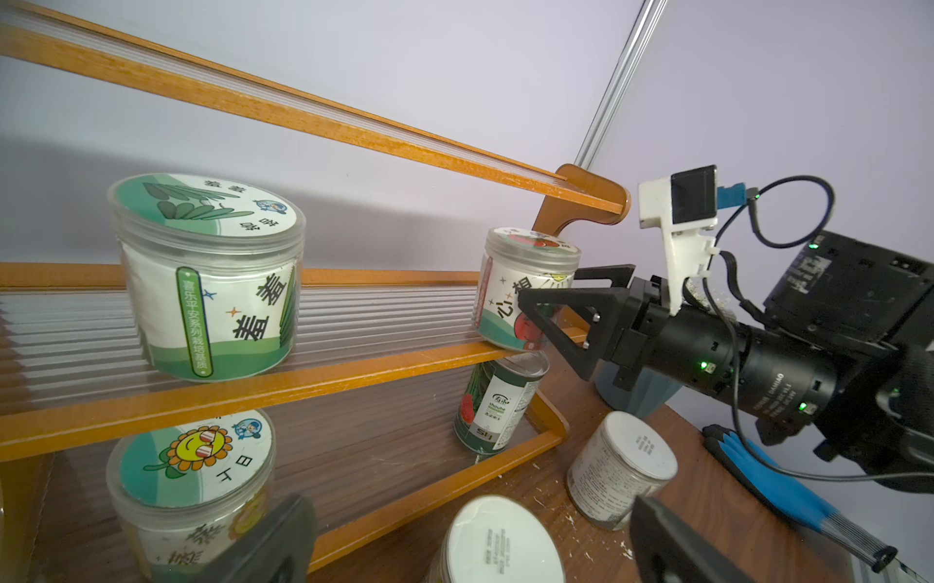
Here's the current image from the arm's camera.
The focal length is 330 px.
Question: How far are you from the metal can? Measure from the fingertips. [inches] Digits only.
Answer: 10.0

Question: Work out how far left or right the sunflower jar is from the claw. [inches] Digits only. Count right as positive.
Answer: -6.5

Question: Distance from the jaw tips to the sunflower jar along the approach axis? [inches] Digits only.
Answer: 2.8

